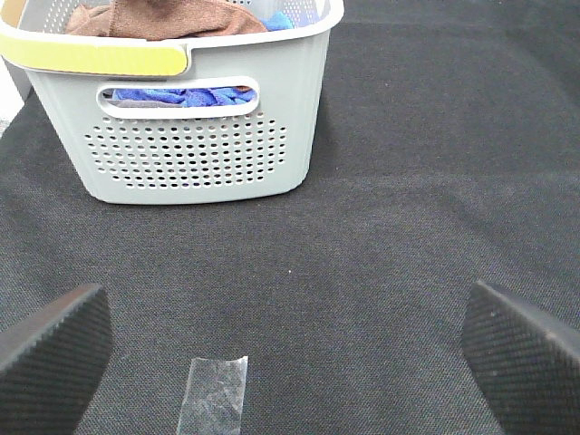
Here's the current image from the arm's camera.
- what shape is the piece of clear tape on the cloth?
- roughly a rectangular strip
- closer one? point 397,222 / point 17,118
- Point 397,222 is nearer.
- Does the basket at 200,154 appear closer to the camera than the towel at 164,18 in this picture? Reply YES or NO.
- YES.
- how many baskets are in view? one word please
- one
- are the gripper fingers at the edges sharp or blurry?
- blurry, out of focus
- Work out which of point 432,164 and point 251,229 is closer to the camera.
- Should be point 251,229.
